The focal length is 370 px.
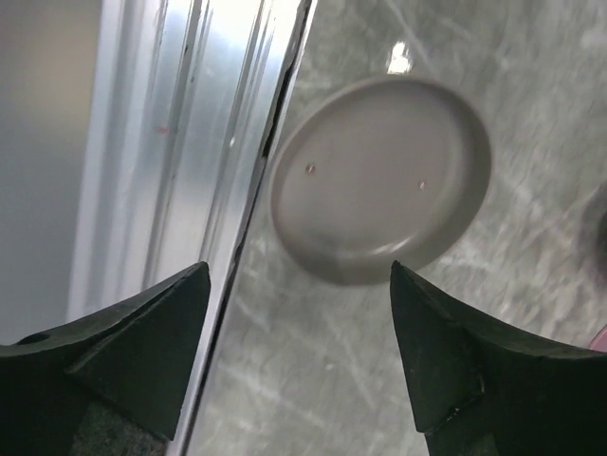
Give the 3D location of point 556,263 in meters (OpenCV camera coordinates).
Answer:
(0.153, 0.023, 0.231)

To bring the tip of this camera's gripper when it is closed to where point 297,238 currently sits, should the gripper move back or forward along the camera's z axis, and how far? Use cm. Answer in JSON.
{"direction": "forward", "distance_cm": 5.3}

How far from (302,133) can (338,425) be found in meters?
0.216

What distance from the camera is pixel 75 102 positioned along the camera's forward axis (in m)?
0.187

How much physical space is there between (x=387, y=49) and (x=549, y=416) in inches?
6.86

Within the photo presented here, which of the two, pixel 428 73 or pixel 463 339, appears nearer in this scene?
pixel 463 339

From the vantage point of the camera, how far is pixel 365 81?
0.573 ft

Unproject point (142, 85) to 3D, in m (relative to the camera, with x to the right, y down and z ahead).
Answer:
(-0.084, -0.070, 0.186)

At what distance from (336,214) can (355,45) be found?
3.40 inches

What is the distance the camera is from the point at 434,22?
0.181 meters

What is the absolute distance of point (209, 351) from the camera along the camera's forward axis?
246 mm

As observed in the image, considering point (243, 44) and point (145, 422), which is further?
point (243, 44)

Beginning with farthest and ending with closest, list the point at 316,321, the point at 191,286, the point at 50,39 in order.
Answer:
the point at 316,321 > the point at 50,39 > the point at 191,286

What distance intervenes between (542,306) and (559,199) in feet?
0.242

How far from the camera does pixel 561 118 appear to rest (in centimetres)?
19.9

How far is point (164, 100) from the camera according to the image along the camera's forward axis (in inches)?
7.43

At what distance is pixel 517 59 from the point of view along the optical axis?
0.188 meters

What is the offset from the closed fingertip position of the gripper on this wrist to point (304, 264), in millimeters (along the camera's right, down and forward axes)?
(2, 3, 58)

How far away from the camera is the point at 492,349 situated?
67 mm

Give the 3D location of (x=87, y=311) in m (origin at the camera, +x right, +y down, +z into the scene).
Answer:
(-0.138, 0.053, 0.229)

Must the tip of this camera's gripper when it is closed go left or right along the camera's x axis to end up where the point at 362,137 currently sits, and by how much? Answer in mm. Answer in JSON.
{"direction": "right", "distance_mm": 32}

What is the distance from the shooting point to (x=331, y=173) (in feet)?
0.638

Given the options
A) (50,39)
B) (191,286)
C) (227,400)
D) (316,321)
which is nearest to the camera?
(191,286)

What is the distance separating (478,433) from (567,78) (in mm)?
196

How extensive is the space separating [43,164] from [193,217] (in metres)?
0.083

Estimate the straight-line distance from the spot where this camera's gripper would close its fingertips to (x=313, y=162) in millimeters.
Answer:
64
